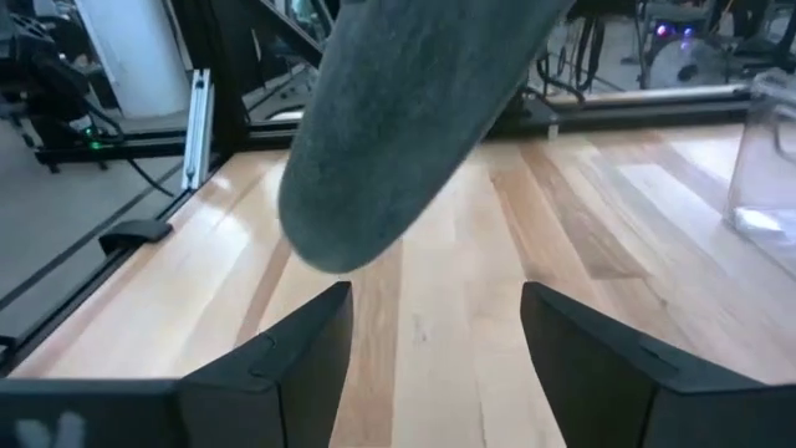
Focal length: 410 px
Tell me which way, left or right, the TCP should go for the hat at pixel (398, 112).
left
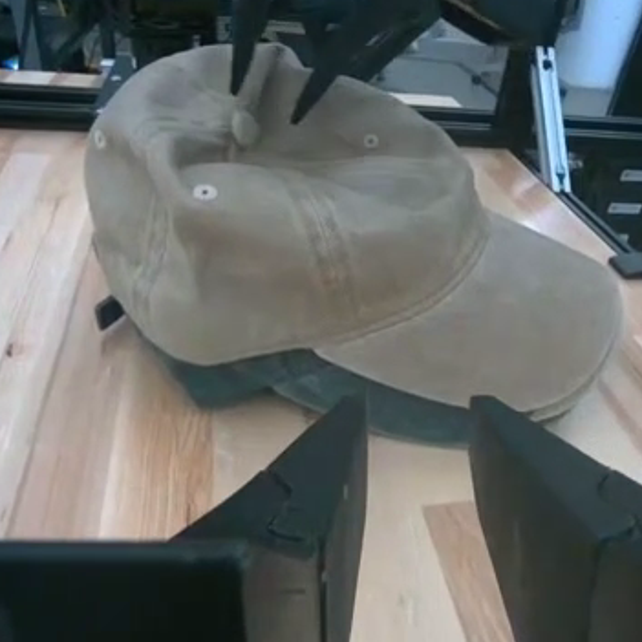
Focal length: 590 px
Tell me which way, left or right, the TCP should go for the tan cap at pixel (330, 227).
left
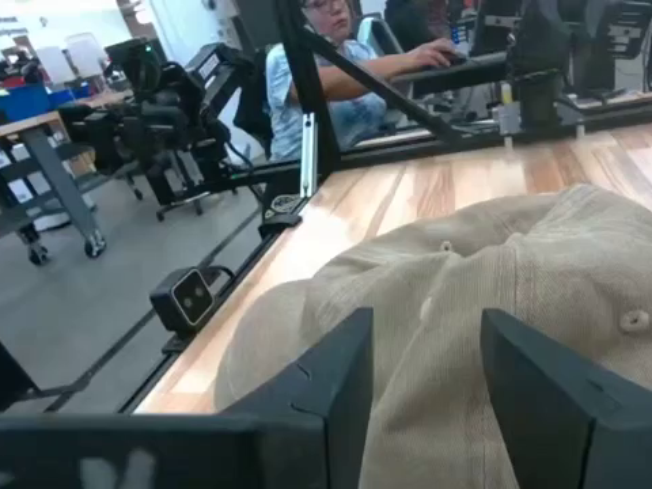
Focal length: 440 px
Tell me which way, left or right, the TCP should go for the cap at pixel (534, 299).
right
